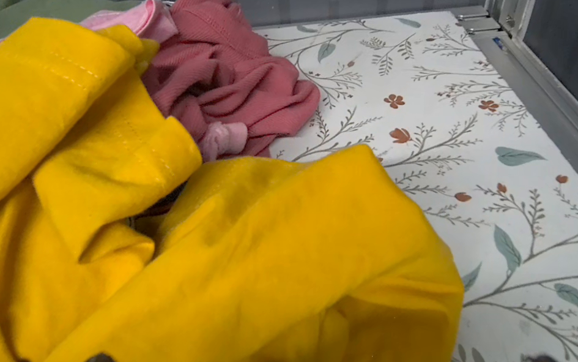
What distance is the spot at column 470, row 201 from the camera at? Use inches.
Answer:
Approx. 10.1 in.
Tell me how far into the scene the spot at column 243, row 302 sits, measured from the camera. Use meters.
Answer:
Approx. 0.141 m.
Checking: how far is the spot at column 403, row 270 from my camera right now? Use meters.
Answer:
Approx. 0.166 m.
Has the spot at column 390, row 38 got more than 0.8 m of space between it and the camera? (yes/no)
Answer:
No.
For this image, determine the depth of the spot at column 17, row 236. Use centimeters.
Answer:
Approx. 16.0 cm.
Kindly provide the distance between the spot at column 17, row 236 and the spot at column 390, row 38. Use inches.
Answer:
Approx. 13.3 in.
